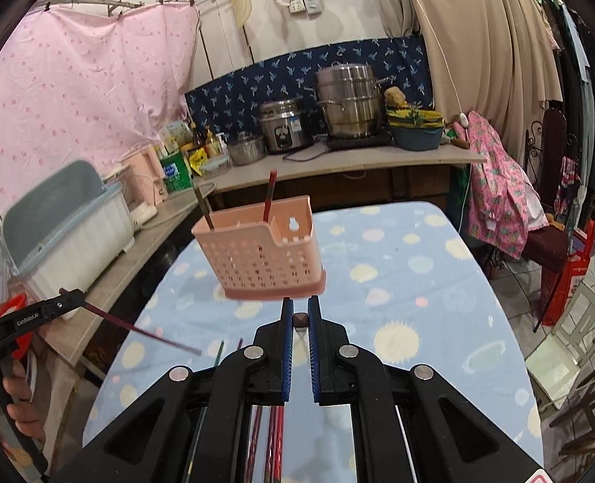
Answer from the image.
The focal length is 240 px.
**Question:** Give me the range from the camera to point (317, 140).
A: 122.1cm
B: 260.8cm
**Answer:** A

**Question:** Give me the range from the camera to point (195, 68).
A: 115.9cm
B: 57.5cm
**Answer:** A

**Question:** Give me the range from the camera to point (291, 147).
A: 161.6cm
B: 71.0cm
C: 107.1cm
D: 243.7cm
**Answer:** C

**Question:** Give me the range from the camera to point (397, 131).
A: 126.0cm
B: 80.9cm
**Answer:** B

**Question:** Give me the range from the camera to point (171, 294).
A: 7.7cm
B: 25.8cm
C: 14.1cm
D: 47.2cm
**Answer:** D

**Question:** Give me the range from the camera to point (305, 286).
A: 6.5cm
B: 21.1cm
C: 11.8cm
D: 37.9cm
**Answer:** D

